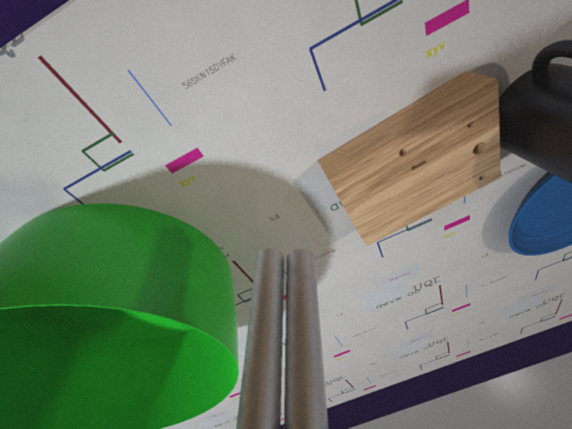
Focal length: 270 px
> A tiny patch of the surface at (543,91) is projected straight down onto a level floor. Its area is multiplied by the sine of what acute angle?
0°
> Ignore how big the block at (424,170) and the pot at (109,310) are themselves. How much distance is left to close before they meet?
0.128 meters
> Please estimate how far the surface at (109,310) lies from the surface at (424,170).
0.363 meters
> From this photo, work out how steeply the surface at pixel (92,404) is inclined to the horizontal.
89°
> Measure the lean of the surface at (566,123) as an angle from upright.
0°
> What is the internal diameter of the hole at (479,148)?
0.011 meters
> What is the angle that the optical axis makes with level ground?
51°
